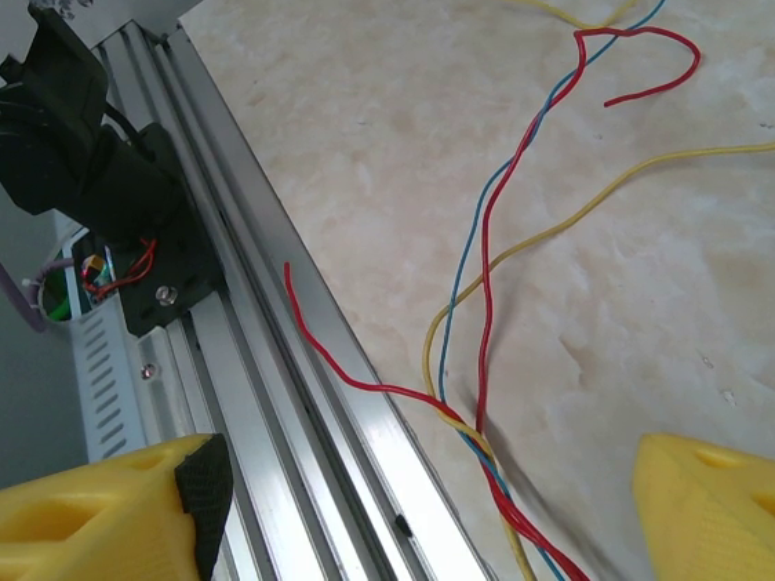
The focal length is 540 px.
[INFO] end effector lateral offset to the metal rail at column 317, row 402 (cm; positive means right): -5.9
[INFO] fingers to the metal rail at column 317, row 402 forward along the approach axis (cm): 15.9
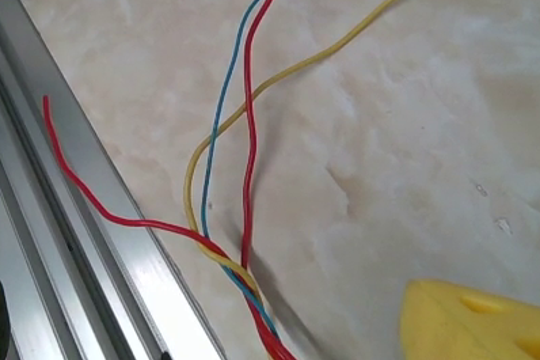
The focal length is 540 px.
[INFO] end effector lateral offset to the aluminium rail at column 25, row 182 (cm; use signs: + is right): -9.9
[INFO] fingers to the aluminium rail at column 25, row 182 forward along the approach axis (cm): 18.5
